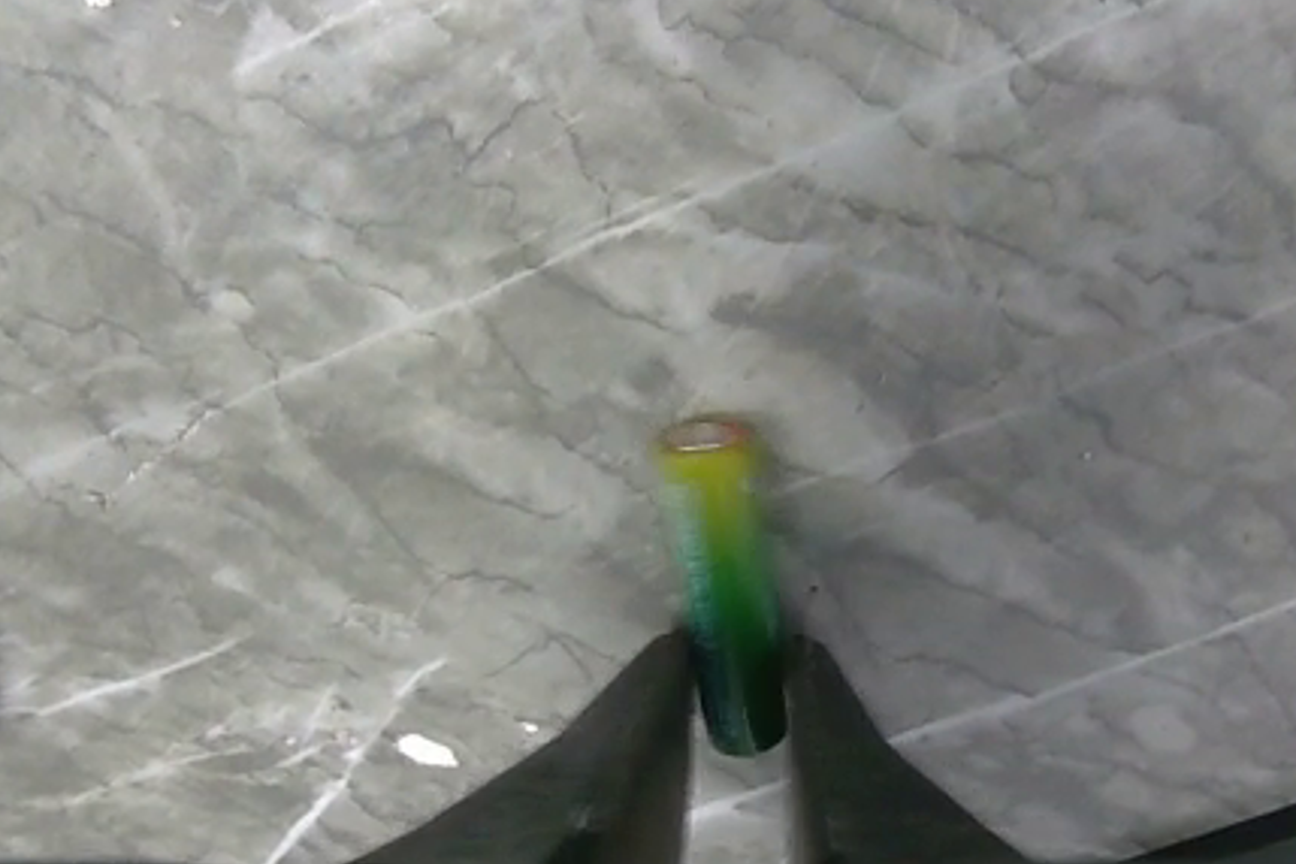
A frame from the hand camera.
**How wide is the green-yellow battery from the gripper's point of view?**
The green-yellow battery: about 1.1 centimetres.

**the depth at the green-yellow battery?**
Approximately 13.5 centimetres.

